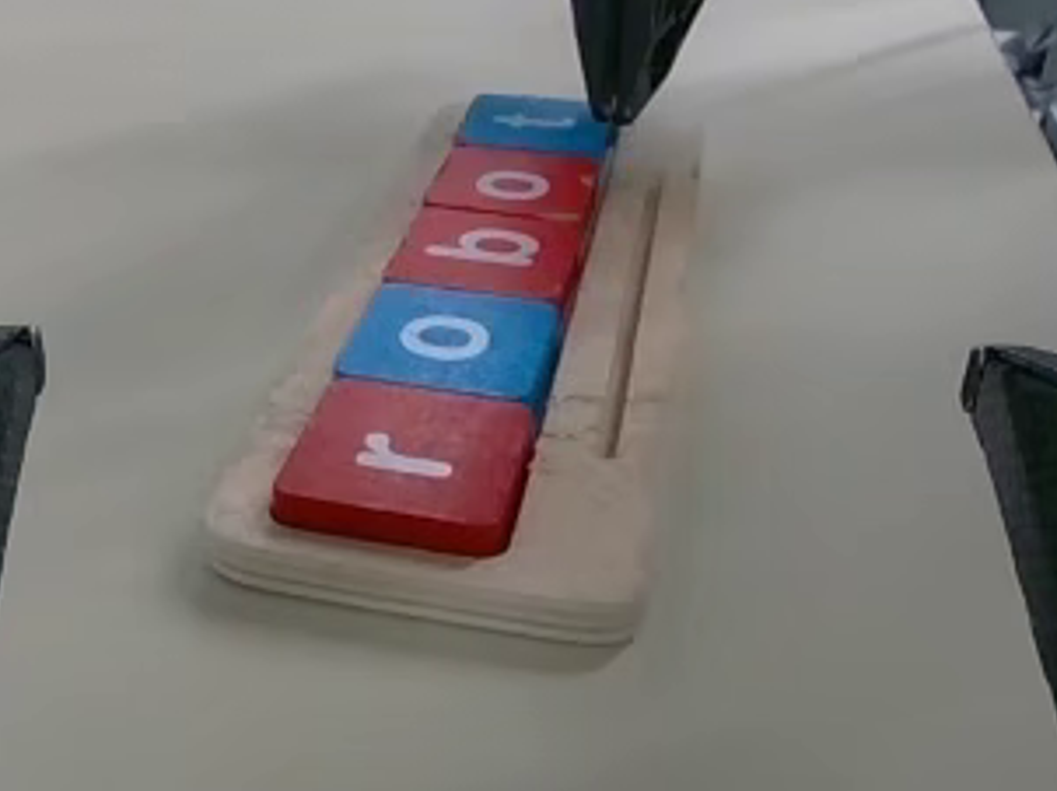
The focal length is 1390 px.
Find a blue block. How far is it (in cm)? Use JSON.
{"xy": [428, 341], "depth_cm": 21.7}
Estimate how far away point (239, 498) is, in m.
0.19
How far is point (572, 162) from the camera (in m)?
0.28
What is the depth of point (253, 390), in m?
0.23
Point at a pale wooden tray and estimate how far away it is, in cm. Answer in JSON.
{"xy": [575, 572], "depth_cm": 17.5}
